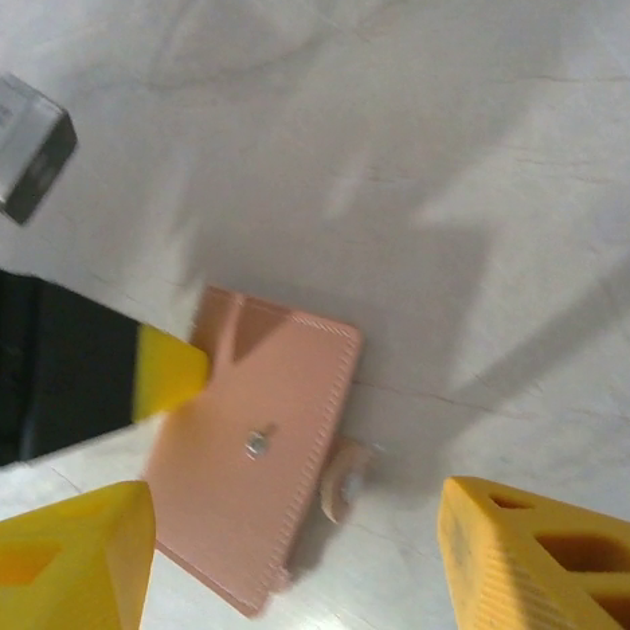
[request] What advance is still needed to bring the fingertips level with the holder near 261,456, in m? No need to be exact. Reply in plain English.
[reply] Along where the gripper points, the separation between its tips and the holder near 261,456 is 0.08m.
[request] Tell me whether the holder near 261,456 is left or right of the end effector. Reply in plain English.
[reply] The lateral correction needed for the holder near 261,456 is to the left.
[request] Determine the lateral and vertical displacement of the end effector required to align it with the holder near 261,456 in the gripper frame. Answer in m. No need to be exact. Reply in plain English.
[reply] Aligning the claw with the holder near 261,456 in the gripper's own frame takes 0.01m left and 0.06m down.
